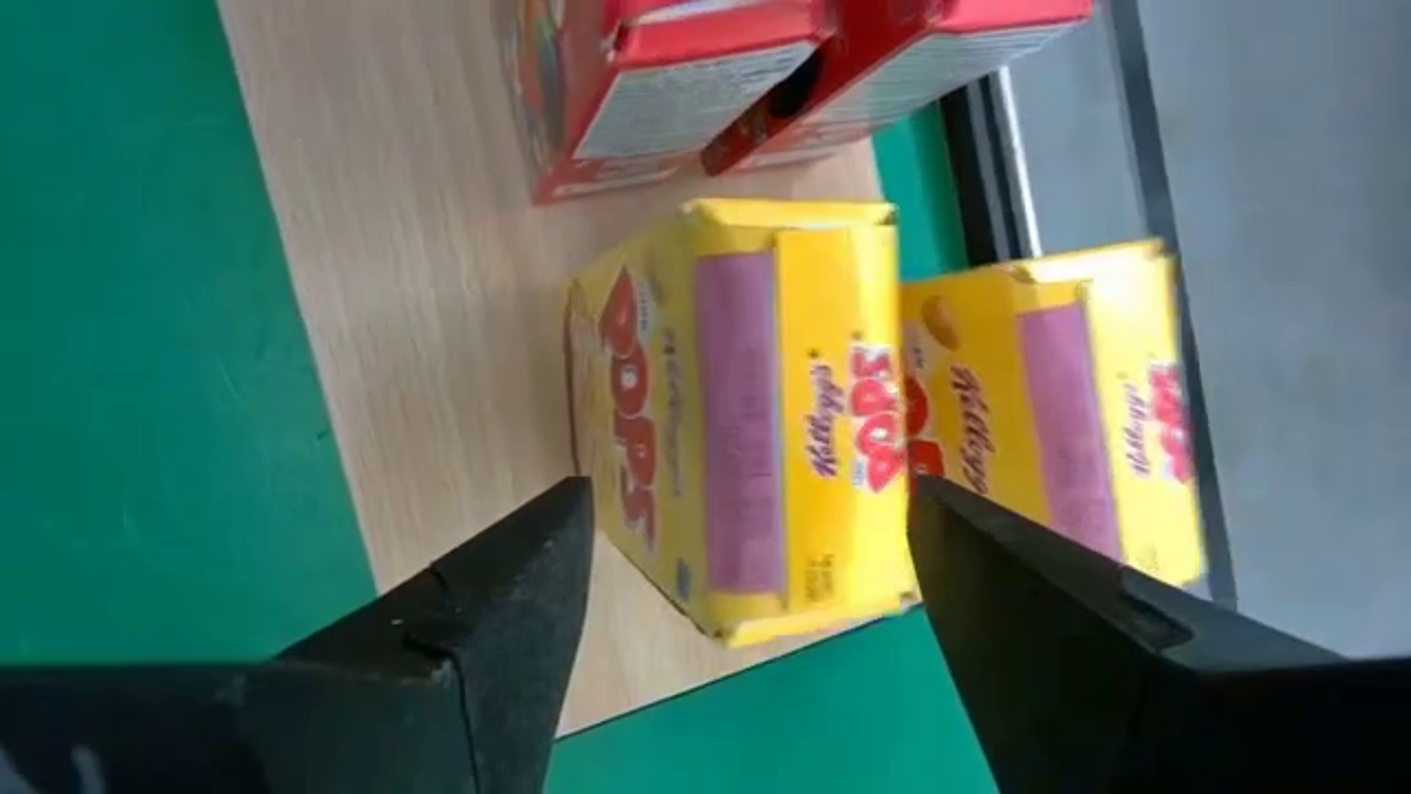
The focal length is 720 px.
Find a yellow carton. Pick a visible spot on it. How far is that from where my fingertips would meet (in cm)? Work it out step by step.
Where the fingertips would meet: pixel (771, 515), depth ≈ 10.9 cm
Yellow carton: pixel (733, 331), depth ≈ 11.5 cm
Ahead = object depth - fingertip depth = 11.5 - 10.9 = 0.6 cm
Right of the fingertips ≈ -0.6 cm
Down from the fingertips ≈ -2.8 cm
Straight-line distance = √(ahead² + right² + down²) = √(0.6² + (-0.6)² + (-2.8)²) = 2.9 cm
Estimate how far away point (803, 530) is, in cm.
11.9
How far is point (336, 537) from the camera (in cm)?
25.3
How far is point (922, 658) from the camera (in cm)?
32.2
